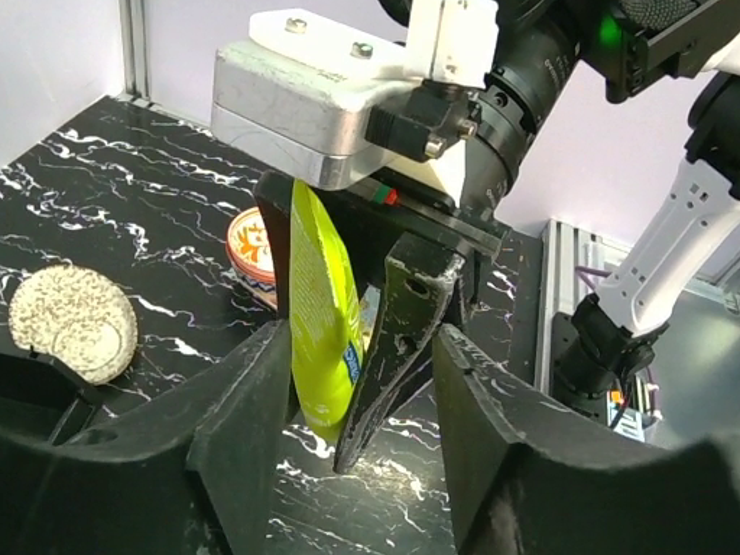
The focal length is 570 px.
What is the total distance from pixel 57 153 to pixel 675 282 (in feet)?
2.575

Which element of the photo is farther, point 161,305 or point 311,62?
point 161,305

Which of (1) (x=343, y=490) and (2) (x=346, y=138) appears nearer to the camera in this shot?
(2) (x=346, y=138)

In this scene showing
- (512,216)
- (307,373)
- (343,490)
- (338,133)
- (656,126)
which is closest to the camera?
(338,133)

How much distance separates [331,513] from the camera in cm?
53.0

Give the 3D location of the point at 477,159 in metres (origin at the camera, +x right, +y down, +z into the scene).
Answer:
(0.040, -0.044, 0.207)

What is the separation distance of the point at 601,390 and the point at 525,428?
65.0 cm

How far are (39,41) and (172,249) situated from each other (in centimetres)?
32.7

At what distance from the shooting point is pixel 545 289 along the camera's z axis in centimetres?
80.9

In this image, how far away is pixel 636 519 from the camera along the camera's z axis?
0.048m

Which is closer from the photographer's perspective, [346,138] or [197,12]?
[346,138]

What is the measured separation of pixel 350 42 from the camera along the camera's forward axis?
0.456 ft

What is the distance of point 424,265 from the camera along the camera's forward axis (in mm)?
174

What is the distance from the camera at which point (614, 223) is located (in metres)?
0.910

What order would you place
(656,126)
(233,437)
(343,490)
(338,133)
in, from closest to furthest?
(233,437) < (338,133) < (343,490) < (656,126)

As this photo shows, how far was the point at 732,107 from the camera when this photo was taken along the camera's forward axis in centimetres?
41.4

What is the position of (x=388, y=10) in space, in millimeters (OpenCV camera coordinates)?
(7, -108, 225)

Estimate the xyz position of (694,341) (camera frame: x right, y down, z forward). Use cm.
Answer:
(46.4, 9.2, 80.5)

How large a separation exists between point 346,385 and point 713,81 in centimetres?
39.1

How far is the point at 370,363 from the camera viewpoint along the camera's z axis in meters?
0.210

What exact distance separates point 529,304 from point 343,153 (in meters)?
0.699

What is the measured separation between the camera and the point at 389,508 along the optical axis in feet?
1.790

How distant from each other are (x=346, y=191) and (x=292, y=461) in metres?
0.429
